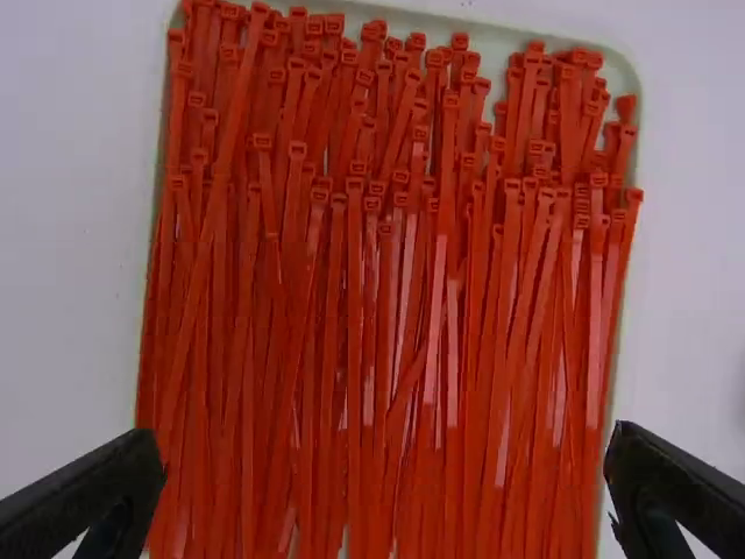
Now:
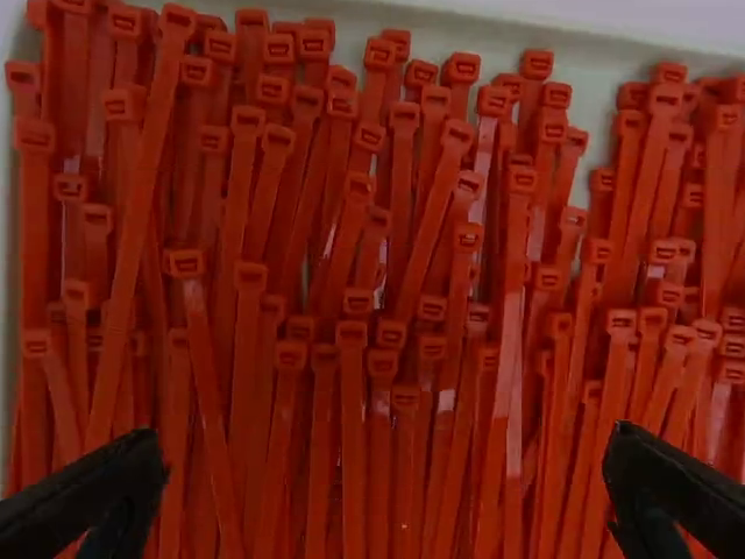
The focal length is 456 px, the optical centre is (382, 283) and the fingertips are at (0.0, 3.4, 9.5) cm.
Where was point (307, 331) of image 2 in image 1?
[328, 184]
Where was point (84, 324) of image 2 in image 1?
[202, 174]
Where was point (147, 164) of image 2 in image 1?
[240, 86]
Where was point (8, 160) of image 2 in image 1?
[164, 82]
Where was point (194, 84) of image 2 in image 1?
[267, 44]
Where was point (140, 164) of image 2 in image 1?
[237, 86]
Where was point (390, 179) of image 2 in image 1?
[376, 102]
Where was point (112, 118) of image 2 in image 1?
[225, 59]
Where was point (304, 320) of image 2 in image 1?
[326, 179]
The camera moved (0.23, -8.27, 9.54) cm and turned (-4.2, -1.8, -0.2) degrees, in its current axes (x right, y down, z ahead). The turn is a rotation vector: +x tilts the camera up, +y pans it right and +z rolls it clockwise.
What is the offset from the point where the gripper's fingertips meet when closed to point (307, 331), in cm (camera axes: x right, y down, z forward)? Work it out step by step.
In image 1: (328, 184)
Lens distortion: small
With the camera's turn undone = (328, 184) rotated by (4.2, 1.8, 0.2) degrees = (342, 149)
Disparity in y = 149 - 331 = -182 px
Pixels from centre = 149 - 283 = -134 px
Depth = (focal length * move down - pixels from centre * move ahead) / disparity = (456 * (-8.27) - (-134) * 9.54) / (-182) = (-3771.12 - (-1278.36)) / (-182) = -2492.76 / (-182) = 13.7 cm
Right of the camera = (x - centre x) * depth / focal length = (307 - 382) * 13.7 / 456 = -2.3 cm
Down from the camera = (y - centre y) * depth / focal length = (331 - 283) * 13.7 / 456 = 1.4 cm
Offset = (right, down, depth) - fingertips = (-2.3, 1.4, 13.7) - (0.0, 3.4, 9.5) = (-2.3, -2.0, 4.2) cm
Between the fingers? no
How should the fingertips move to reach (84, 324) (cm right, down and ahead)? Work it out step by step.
In image 1: (202, 174)
Lens distortion: small
With the camera's turn undone = (202, 174) rotated by (4.2, 1.8, 0.2) degrees = (215, 139)
Disparity in y = 139 - 324 = -185 px
Pixels from centre = 139 - 283 = -144 px
Depth = (focal length * move down - pixels from centre * move ahead) / disparity = (456 * (-8.27) - (-144) * 9.54) / (-185) = (-3771.12 - (-1373.76)) / (-185) = -2397.36 / (-185) = 13.0 cm
Right of the camera = (x - centre x) * depth / focal length = (84 - 382) * 13.0 / 456 = -8.5 cm
Down from the camera = (y - centre y) * depth / focal length = (324 - 283) * 13.0 / 456 = 1.2 cm
Offset = (right, down, depth) - fingertips = (-8.5, 1.2, 13.0) - (0.0, 3.4, 9.5) = (-8.5, -2.2, 3.5) cm
Between the fingers? no
